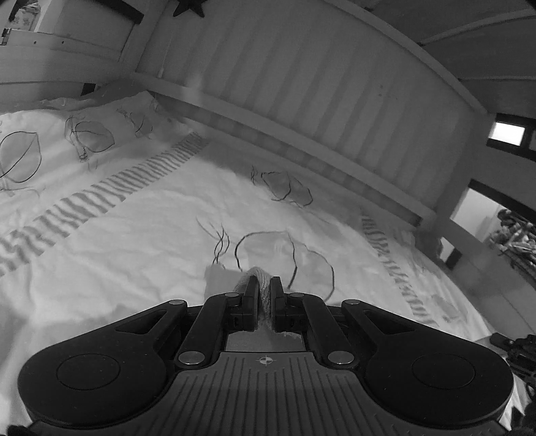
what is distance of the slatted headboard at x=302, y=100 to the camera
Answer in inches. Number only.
44.5

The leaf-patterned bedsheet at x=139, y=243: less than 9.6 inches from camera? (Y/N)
N.

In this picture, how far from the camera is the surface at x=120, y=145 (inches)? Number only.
25.7

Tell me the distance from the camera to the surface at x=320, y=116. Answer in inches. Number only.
45.7

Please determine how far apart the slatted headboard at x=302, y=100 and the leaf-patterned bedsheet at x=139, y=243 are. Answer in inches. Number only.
40.8

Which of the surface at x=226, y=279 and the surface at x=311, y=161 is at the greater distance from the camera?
surface at x=311, y=161

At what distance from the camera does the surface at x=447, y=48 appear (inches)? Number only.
29.8

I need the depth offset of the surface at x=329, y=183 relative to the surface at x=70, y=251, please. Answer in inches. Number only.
37.5

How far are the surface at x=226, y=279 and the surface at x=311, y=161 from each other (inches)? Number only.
37.4

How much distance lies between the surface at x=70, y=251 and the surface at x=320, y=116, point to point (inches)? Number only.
45.9

